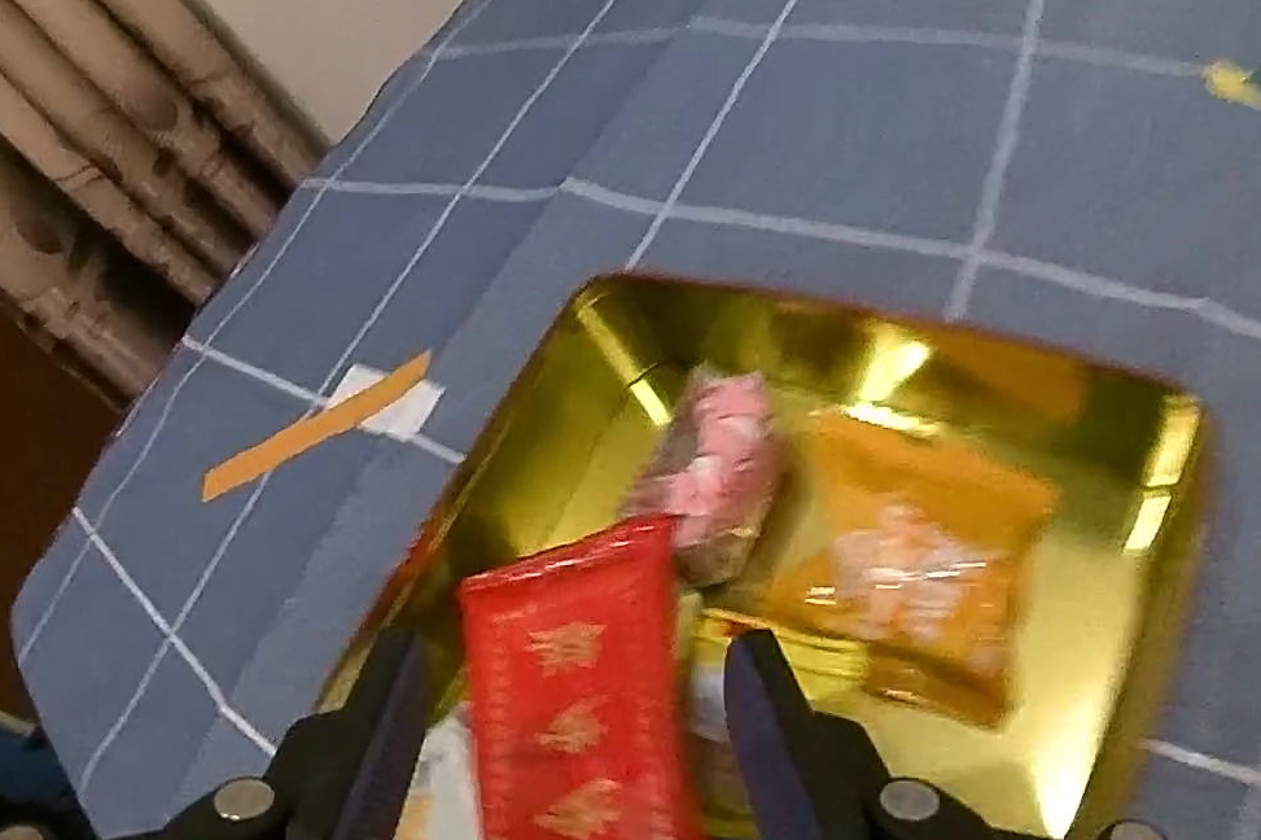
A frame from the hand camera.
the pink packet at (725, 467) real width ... 1.3 in
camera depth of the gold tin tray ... 6.1 in
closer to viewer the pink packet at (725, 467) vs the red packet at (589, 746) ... the red packet
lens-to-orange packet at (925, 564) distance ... 6.3 in
